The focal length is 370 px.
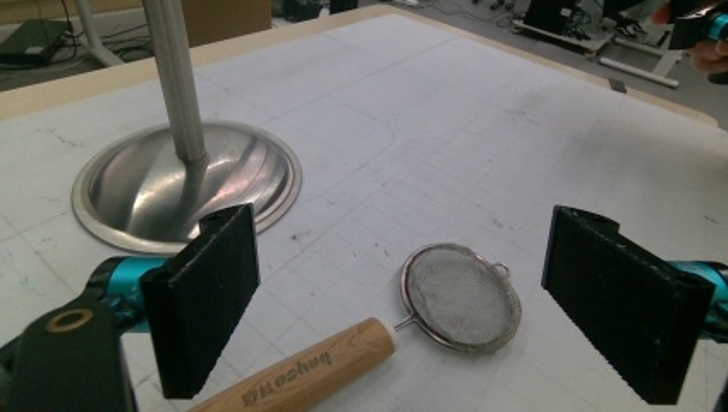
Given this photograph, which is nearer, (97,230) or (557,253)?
(557,253)

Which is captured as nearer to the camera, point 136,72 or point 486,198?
point 486,198

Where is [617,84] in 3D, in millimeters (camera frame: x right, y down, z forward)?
(394, -189, 575)

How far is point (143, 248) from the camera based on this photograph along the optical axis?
0.706ft

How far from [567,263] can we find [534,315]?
0.487 feet

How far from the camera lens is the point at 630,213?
30.8 centimetres

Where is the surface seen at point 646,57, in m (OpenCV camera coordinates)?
(2.061, -1.087, 2.700)

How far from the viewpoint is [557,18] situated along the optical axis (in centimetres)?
263.0

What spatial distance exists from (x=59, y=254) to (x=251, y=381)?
141mm

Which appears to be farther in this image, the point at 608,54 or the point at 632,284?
the point at 608,54

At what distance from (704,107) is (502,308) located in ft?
9.083

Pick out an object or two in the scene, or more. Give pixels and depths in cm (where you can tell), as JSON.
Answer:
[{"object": "handle", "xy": [301, 376], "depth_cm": 16.2}, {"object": "mesh bowl", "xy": [462, 297]}]

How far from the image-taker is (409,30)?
587 millimetres

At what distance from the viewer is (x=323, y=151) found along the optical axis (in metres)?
0.313

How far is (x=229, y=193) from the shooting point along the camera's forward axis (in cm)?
25.2

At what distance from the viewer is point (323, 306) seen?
20.6 cm

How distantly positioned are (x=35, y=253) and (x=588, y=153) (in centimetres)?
44.7

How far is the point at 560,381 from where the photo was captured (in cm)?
19.2
